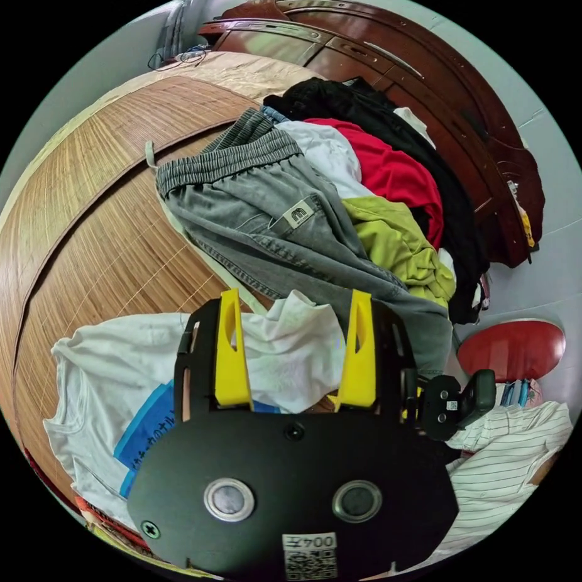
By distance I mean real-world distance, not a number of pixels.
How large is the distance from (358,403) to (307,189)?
0.28 m

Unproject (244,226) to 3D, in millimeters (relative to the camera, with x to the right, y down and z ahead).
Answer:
(-74, -102, 266)

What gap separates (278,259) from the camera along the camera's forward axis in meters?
0.26

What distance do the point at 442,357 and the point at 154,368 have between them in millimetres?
683

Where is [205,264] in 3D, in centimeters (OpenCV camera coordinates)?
(-16.6, -5.1, 32.2)

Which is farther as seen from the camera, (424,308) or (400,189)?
(400,189)

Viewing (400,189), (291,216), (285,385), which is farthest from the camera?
(400,189)

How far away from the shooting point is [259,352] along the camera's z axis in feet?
0.93

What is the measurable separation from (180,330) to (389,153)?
0.62 meters

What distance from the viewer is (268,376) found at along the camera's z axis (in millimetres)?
282

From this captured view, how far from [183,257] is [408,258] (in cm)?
46.5

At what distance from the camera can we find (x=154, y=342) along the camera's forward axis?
24.5cm

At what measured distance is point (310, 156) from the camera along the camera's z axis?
1.104ft

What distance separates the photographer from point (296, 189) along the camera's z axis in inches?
10.40

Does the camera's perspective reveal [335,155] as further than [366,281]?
Yes

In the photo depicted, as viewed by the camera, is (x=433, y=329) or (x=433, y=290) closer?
(x=433, y=329)

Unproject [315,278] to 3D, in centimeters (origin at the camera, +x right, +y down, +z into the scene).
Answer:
(3.7, -1.9, 27.0)

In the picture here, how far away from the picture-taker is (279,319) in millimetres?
283

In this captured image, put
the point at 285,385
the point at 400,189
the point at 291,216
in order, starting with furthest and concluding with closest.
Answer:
the point at 400,189 → the point at 285,385 → the point at 291,216

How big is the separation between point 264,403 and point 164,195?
42.9 centimetres

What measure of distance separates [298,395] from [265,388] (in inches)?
2.47

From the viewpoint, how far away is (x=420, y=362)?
347 mm

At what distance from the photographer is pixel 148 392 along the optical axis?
0.798ft
